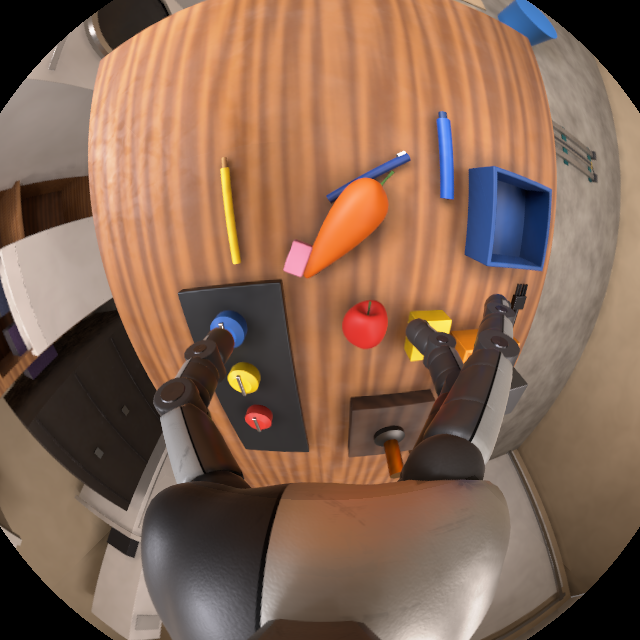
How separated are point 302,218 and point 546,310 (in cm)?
201.4

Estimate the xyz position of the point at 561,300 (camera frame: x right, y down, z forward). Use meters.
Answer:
(1.965, -0.159, 1.117)

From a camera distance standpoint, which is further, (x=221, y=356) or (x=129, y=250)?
(x=129, y=250)

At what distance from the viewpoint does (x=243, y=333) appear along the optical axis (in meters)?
0.257

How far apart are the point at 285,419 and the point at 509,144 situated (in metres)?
0.540

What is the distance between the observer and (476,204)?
193mm

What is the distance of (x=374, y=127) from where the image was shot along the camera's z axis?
0.176m

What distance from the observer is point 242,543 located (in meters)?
0.019

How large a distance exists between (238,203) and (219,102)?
5.22 inches

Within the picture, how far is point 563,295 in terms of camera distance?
3.594 ft

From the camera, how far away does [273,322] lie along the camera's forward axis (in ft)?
0.894

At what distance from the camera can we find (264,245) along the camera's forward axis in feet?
0.793

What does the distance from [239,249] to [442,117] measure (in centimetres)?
27.8

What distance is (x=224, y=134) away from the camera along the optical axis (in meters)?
0.177

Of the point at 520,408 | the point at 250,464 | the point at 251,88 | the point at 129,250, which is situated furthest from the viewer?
the point at 520,408

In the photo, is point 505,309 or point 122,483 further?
point 122,483

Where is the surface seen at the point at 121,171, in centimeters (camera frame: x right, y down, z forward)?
(-26.8, -20.1, 17.9)

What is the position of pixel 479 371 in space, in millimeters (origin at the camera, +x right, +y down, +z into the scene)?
(45, 15, 53)

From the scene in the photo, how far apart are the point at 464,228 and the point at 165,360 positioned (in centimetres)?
48.5

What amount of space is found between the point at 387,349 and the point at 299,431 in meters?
0.220

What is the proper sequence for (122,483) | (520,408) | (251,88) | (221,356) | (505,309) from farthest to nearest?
(520,408) > (122,483) > (251,88) > (221,356) > (505,309)

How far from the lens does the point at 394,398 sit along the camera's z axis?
34.0 cm
